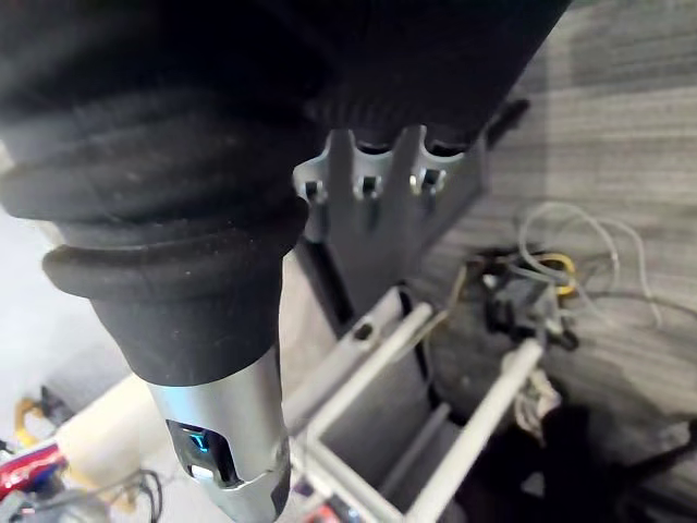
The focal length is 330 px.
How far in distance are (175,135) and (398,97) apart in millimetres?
49

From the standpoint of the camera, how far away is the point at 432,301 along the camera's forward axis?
1.212m

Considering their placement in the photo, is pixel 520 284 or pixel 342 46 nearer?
pixel 342 46

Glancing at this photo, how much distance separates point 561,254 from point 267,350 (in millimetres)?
903

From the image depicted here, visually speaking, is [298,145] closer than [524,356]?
Yes

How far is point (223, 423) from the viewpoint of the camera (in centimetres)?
9.0

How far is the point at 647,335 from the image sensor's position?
0.786m

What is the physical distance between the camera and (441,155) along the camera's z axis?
0.132m

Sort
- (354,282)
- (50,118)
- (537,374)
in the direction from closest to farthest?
(50,118) < (354,282) < (537,374)

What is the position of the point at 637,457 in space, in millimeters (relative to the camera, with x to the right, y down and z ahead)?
(901, 576, 1004)

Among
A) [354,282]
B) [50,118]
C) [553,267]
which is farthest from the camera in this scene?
[553,267]

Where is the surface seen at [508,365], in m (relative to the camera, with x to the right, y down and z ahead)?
(0.493, 0.286, 0.996)

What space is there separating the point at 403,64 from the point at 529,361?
3.599 feet

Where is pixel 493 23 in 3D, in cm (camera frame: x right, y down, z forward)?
(3.1, -5.0, 6.8)

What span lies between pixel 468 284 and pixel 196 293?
41.72 inches

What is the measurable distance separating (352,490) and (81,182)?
1.032 m

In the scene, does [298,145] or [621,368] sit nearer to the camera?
[298,145]

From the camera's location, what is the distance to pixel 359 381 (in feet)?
3.633

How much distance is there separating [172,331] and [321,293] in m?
0.298

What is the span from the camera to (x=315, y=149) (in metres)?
0.074

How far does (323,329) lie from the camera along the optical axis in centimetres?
38.3

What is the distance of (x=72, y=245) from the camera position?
0.061m

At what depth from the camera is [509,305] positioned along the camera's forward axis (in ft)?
3.132
